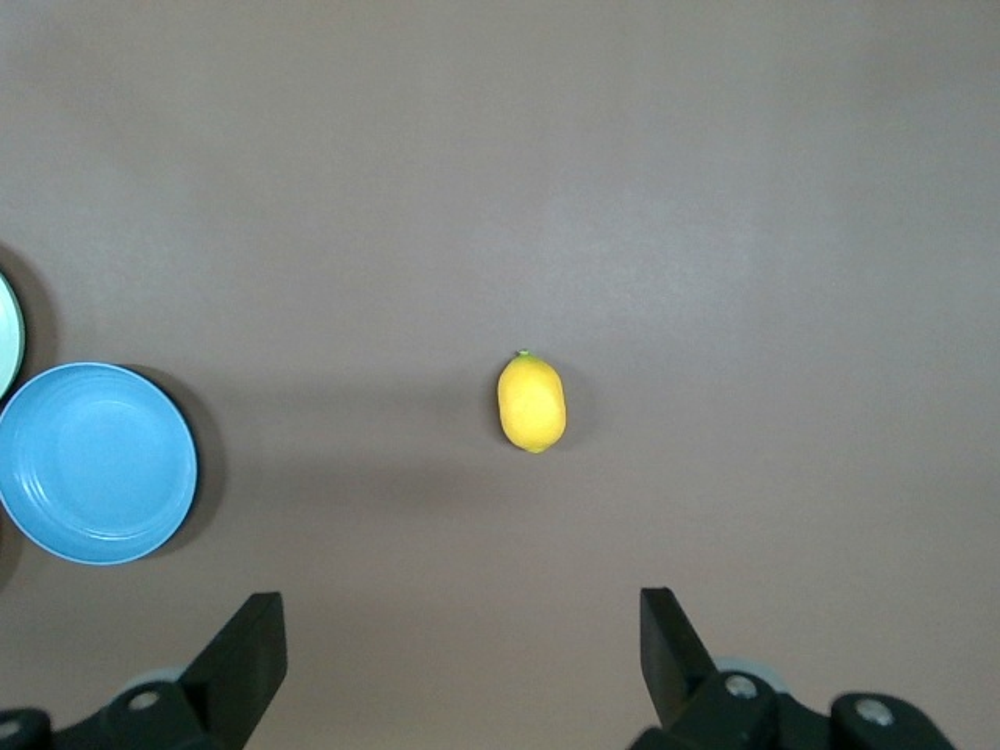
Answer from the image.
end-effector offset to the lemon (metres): 0.036 right, 0.006 up, 0.373 forward
